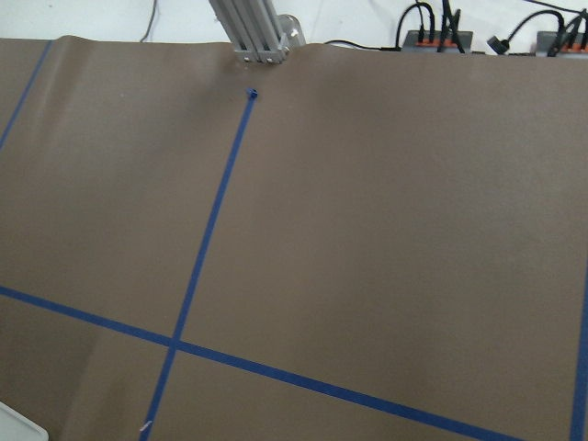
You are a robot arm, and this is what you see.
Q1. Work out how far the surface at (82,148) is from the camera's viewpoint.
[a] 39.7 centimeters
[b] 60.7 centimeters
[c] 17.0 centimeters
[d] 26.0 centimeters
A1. [b] 60.7 centimeters

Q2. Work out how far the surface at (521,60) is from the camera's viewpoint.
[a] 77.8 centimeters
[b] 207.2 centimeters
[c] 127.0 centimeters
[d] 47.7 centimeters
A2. [d] 47.7 centimeters

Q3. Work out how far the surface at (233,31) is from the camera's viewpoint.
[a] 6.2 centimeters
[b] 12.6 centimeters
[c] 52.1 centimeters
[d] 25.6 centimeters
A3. [c] 52.1 centimeters

